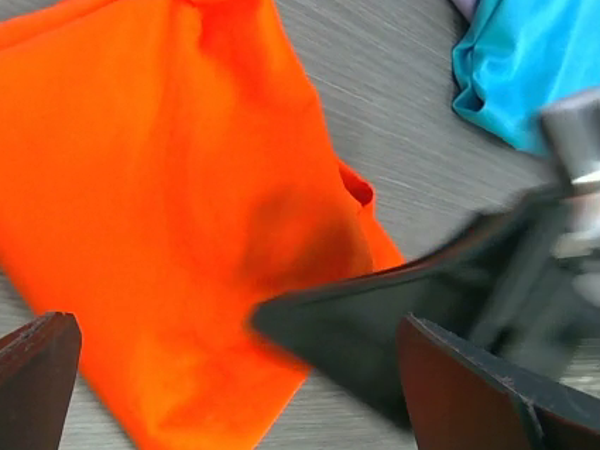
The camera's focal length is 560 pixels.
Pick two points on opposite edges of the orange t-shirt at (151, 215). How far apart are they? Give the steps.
Actual size ≈ 18.1 cm
Edge pixels: (30, 305), (316, 95)
Apparent size = √((316 - 30)² + (305 - 95)²) = 355 px
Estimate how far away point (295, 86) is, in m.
0.294
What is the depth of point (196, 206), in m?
0.276
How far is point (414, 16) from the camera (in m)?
0.438
